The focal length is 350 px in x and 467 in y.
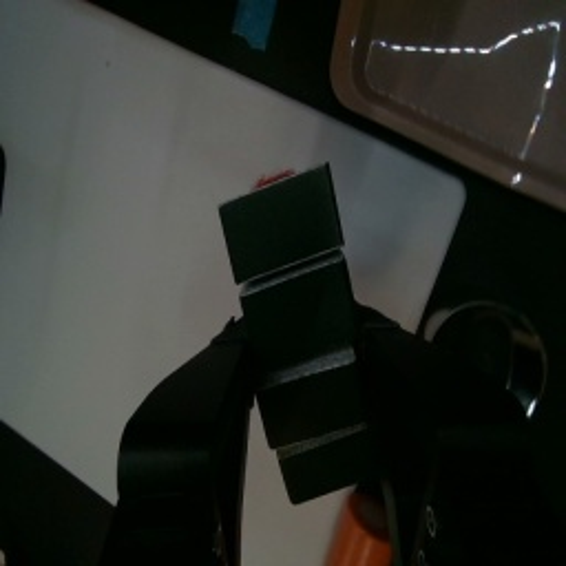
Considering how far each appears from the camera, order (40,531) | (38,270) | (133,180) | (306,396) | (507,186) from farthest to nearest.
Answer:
(40,531) > (38,270) > (133,180) > (507,186) > (306,396)

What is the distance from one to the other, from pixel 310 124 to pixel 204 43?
0.293ft

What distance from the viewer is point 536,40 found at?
18.7 centimetres

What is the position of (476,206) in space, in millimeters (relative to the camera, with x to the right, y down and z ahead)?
(114, -34, 204)

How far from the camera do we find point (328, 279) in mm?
108

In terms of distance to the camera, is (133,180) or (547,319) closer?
(547,319)

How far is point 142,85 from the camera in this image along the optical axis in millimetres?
255

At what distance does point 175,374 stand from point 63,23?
286 millimetres

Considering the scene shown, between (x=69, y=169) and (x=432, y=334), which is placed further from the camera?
(x=69, y=169)

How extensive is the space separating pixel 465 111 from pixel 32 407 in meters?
0.393

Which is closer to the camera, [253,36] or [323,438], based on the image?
[323,438]

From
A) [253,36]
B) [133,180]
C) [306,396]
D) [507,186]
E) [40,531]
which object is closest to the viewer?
[306,396]

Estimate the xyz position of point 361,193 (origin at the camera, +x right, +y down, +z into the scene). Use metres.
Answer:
(0.049, -0.043, 0.220)

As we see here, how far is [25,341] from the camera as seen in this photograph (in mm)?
310

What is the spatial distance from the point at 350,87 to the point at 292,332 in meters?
0.148

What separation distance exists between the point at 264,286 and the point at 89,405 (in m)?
0.260

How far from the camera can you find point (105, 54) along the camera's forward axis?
0.262m

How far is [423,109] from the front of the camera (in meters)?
0.206

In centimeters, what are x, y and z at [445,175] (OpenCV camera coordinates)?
(9.6, -4.8, 20.5)

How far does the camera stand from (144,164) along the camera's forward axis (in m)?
0.262

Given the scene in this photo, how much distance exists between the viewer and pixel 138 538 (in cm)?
6.6

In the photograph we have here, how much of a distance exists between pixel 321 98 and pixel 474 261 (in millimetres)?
122

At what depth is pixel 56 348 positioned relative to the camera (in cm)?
30.0
